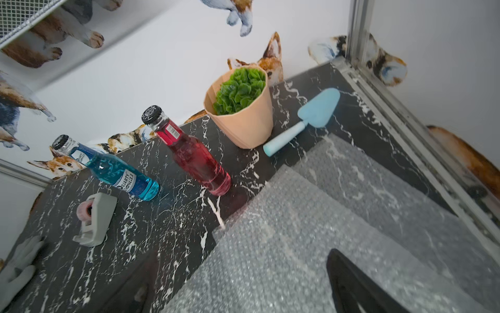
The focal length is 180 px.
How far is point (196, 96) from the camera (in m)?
0.542
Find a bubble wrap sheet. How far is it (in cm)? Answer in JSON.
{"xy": [393, 206], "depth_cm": 25.8}
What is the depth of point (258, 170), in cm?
37.8
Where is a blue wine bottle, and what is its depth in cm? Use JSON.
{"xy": [108, 167], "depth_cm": 35.2}
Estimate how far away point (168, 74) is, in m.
0.481
